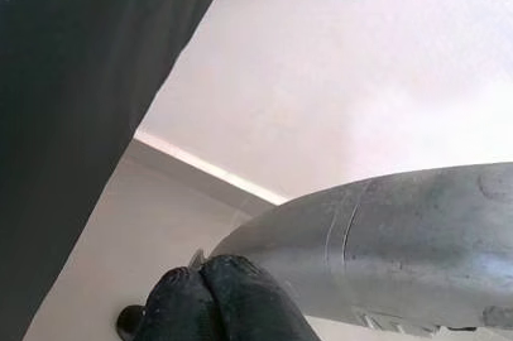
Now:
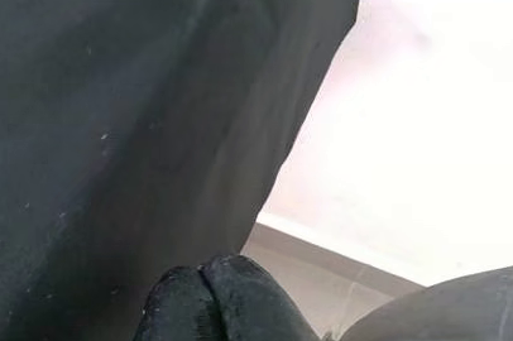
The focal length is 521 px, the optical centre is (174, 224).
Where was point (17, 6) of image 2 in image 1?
out of view
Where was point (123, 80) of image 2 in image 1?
out of view
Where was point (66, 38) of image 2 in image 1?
out of view
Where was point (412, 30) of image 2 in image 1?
out of view
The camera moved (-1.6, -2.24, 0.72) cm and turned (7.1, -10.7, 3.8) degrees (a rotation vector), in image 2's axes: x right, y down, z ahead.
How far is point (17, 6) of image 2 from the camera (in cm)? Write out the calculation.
Same point in image 1: out of view, so can't triangulate
Depth by eye ~ 13.5 cm
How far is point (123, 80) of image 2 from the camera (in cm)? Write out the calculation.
Same point in image 1: out of view, so can't triangulate
Depth by eye ~ 12.5 cm
